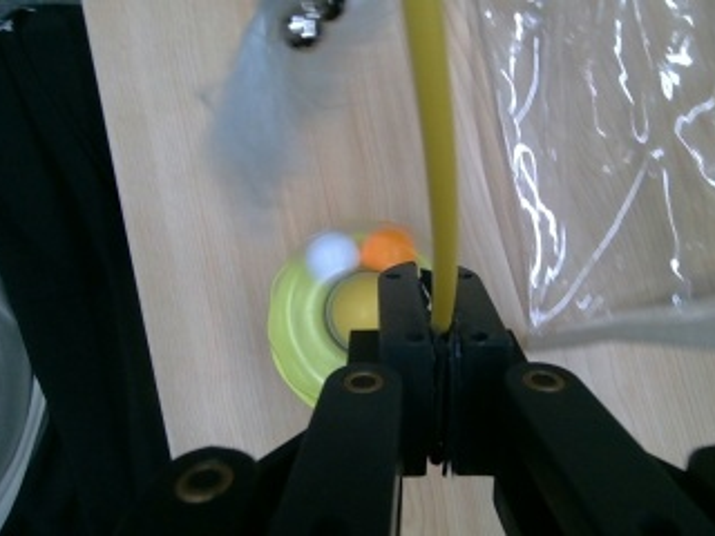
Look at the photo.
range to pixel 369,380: 7.5 cm.
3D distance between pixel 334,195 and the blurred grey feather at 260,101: 6.8 cm.
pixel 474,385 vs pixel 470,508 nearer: Pixel 474,385.
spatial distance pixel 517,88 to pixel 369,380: 26.6 cm.
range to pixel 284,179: 27.8 cm.
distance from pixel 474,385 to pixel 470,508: 22.9 cm.
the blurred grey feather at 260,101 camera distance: 28.0 cm.
